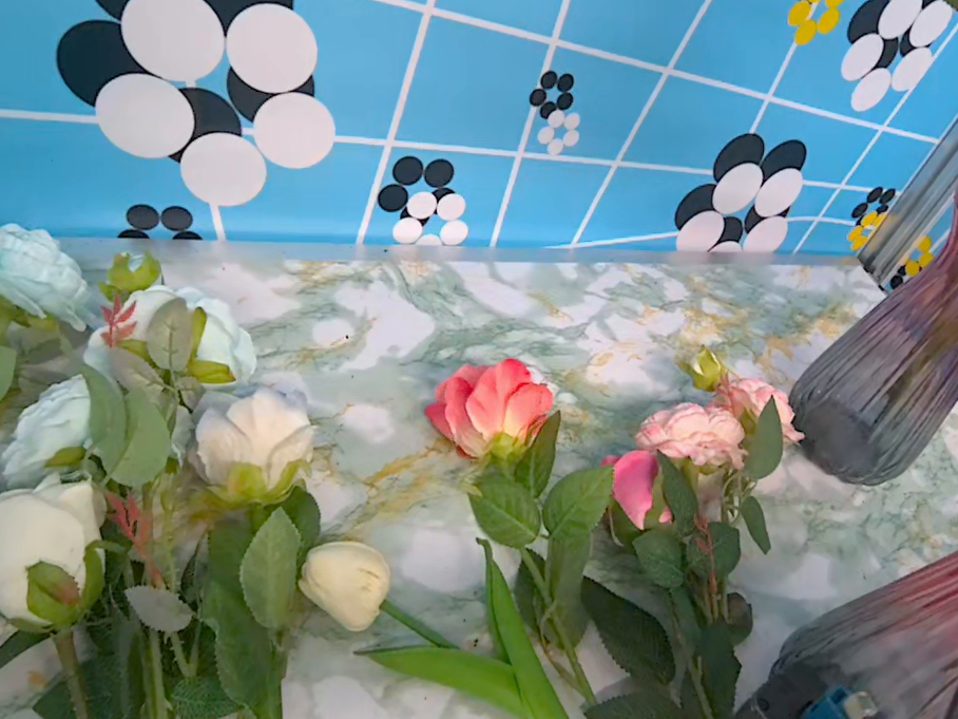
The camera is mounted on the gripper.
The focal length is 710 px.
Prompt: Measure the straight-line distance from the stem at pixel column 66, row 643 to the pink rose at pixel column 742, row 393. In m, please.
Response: 0.421

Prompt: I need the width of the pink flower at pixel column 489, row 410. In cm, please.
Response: 6.2

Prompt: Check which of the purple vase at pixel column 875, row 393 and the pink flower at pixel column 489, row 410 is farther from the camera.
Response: purple vase

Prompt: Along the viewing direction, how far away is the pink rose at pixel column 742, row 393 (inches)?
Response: 20.2

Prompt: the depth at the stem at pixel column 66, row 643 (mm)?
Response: 308

